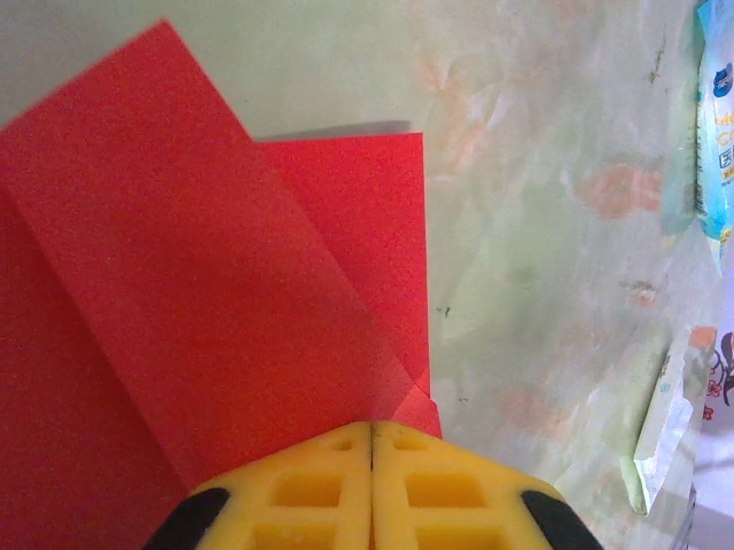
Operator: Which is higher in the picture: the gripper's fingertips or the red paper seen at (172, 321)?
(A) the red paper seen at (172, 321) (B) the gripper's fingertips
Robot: (A)
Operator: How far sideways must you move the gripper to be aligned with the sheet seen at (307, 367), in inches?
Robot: left by 0.5 in
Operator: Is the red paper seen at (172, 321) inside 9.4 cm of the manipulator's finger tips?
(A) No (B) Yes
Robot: (B)
